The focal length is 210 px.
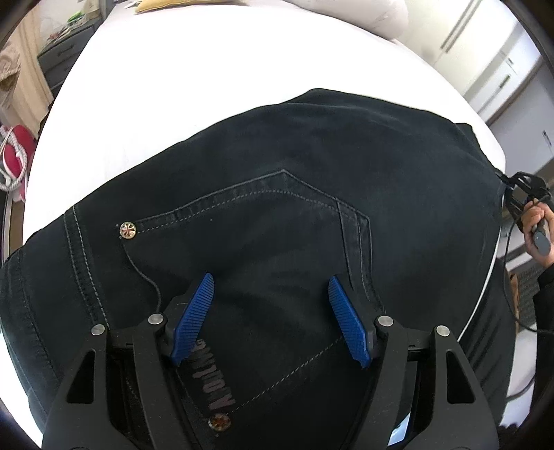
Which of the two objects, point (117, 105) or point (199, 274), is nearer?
point (199, 274)

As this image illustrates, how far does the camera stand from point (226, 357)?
0.105m

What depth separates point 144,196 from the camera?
0.128 meters

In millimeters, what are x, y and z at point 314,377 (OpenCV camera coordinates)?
(26, 90, 106)

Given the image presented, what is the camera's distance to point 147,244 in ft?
0.392

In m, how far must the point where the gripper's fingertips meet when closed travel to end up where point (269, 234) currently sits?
0.031

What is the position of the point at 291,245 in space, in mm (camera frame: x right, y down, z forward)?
(12, 10, 134)

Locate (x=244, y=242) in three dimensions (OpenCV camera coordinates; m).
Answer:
(-0.016, 0.008, 0.130)

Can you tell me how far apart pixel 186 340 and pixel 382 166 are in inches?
7.60

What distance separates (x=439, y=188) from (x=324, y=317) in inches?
7.27

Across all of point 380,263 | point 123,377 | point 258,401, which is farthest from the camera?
point 380,263

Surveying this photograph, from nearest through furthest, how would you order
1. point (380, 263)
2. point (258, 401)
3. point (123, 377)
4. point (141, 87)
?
point (123, 377) < point (258, 401) < point (380, 263) < point (141, 87)

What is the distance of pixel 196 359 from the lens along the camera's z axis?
10.0 centimetres

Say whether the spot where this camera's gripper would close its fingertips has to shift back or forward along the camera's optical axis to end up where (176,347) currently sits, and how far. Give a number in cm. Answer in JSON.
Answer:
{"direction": "back", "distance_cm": 6.5}

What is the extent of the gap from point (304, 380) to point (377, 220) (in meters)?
0.123

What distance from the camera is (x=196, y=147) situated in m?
0.146

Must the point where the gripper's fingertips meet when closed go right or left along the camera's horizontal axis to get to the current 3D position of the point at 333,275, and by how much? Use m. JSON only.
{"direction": "right", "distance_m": 0.036}

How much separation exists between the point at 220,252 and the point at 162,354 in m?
0.074

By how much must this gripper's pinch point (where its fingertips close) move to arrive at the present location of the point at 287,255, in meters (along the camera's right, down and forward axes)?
(0.010, -0.018, 0.001)

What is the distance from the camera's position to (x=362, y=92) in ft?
0.867

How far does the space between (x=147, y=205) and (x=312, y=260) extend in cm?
11.4

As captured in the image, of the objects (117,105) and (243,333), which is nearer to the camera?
(243,333)

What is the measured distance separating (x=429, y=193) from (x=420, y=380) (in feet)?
0.584

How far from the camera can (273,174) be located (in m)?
0.147

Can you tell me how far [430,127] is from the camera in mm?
206

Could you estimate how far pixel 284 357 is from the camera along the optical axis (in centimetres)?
10.9
